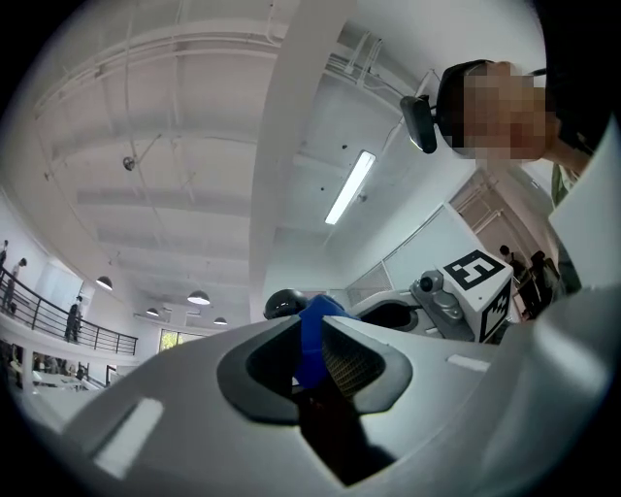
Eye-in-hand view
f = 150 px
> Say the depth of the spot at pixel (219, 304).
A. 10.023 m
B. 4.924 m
B
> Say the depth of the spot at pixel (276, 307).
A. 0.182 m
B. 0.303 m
A
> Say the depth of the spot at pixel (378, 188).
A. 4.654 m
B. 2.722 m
B
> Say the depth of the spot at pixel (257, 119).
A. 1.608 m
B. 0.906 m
A
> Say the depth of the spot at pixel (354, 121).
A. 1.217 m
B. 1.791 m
B
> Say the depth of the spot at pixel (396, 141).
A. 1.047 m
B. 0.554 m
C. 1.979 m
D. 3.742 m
C
